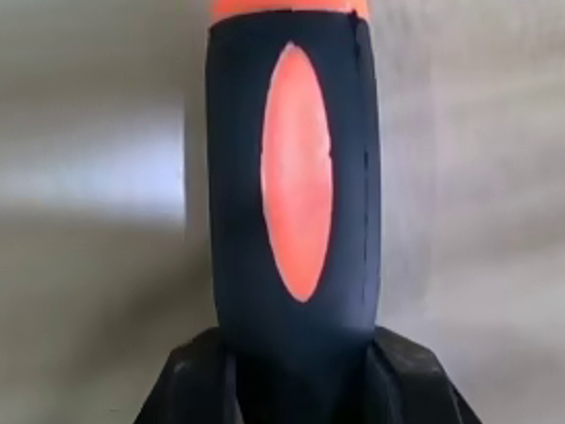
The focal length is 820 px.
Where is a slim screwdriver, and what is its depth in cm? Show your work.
Pixel: (292, 207)
Opposite edges: (214, 272), (378, 265)
Apparent size = √((378 - 214)² + (272 - 265)²) = 164 px
Actual size ≈ 2.2 cm
Depth = focal length · actual size / apparent size = 820 · 2.2 / 164 = 11.0 cm
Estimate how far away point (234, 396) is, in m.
0.104
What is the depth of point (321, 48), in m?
0.102
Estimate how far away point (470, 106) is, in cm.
13.0
